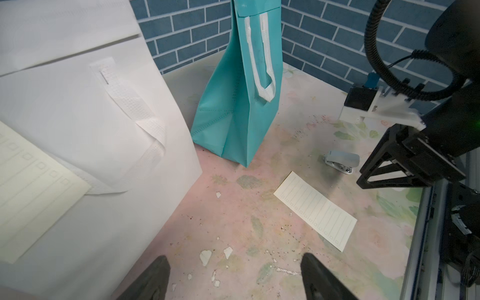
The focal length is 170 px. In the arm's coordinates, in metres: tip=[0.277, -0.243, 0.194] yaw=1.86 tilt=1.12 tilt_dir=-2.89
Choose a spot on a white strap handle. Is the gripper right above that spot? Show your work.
White strap handle: at (265, 93)
Spot straight below the gripper: (222, 281)
Error right in the image ~ 0.060 m
Error up in the image ~ 0.249 m
Image right, in the arm's axes = (cos(yaw), sin(yaw)) = (cos(1.86), sin(1.86)) = (-0.285, 0.958)
Image up, in the arm's axes = (-sin(yaw), cos(yaw)) = (-0.958, -0.285)
Move = error right * image right + error up * image up = 0.060 * (-0.285, 0.958) + 0.249 * (-0.958, -0.285) = (-0.256, -0.013) m
New position = tip + move = (0.277, -0.243) + (-0.256, -0.013) = (0.021, -0.256) m
Length of the move = sqrt((-0.256)**2 + (-0.013)**2) = 0.256 m
Lined up (within 0.02 m)? 0.256 >= 0.02, so no
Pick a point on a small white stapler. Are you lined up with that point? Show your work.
Small white stapler: at (344, 160)
Spot straight below the gripper: (222, 281)
Error right in the image ~ 0.247 m
Error up in the image ~ 0.199 m
Image right, in the arm's axes = (cos(yaw), sin(yaw)) = (cos(1.86), sin(1.86)) = (-0.285, 0.958)
Image up, in the arm's axes = (-sin(yaw), cos(yaw)) = (-0.958, -0.285)
Move = error right * image right + error up * image up = 0.247 * (-0.285, 0.958) + 0.199 * (-0.958, -0.285) = (-0.261, 0.180) m
New position = tip + move = (0.277, -0.243) + (-0.261, 0.180) = (0.016, -0.063) m
Length of the move = sqrt((-0.261)**2 + 0.180**2) = 0.317 m
Lined up (within 0.02 m)? 0.317 >= 0.02, so no
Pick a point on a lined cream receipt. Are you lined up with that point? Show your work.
Lined cream receipt: at (332, 222)
Spot straight below the gripper: (222, 281)
Error right in the image ~ 0.194 m
Error up in the image ~ 0.085 m
Image right, in the arm's axes = (cos(yaw), sin(yaw)) = (cos(1.86), sin(1.86)) = (-0.285, 0.958)
Image up, in the arm's axes = (-sin(yaw), cos(yaw)) = (-0.958, -0.285)
Move = error right * image right + error up * image up = 0.194 * (-0.285, 0.958) + 0.085 * (-0.958, -0.285) = (-0.137, 0.162) m
New position = tip + move = (0.277, -0.243) + (-0.137, 0.162) = (0.140, -0.081) m
Length of the move = sqrt((-0.137)**2 + 0.162**2) = 0.212 m
Lined up (within 0.02 m)? 0.212 >= 0.02, so no
